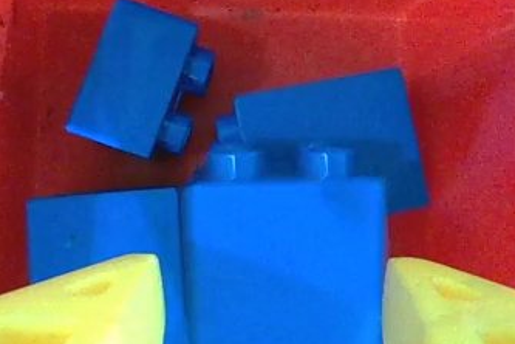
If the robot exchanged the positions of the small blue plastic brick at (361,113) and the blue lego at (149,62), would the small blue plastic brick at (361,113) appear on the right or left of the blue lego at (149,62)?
Left.
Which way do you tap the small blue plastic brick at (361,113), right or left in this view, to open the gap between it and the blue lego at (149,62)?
Right.
